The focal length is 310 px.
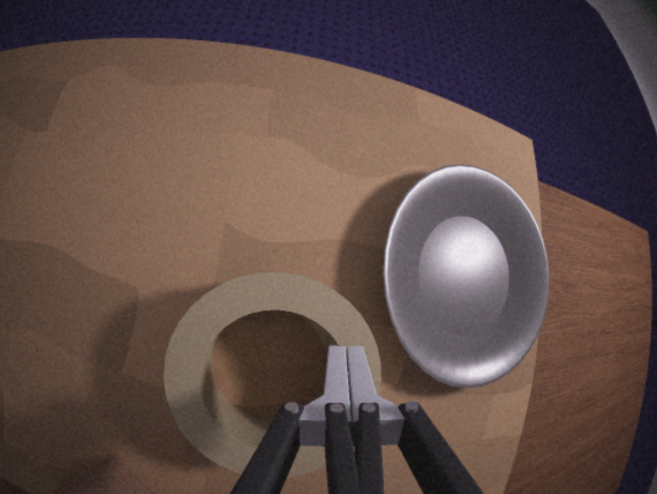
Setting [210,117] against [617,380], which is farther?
[617,380]

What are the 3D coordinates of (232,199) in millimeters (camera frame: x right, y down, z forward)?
(-64, -32, 201)

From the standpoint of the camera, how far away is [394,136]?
9.45 inches

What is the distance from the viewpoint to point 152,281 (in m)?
0.18

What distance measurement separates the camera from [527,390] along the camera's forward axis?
23.9 centimetres

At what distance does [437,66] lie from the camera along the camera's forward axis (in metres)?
1.19

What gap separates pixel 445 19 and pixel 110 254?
72.01 inches

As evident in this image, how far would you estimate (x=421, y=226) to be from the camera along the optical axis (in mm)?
222

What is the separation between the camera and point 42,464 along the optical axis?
0.13 metres

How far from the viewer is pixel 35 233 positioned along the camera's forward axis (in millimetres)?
159

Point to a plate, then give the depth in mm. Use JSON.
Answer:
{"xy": [465, 276], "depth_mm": 231}

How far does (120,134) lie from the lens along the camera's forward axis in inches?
7.34

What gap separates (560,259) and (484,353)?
0.510ft

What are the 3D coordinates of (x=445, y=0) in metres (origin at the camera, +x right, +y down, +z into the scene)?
(0.697, -1.421, 1.337)

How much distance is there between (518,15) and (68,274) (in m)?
2.72

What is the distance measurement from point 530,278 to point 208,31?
1.29 meters

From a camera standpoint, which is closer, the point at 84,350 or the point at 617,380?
the point at 84,350

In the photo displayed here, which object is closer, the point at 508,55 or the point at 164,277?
the point at 164,277
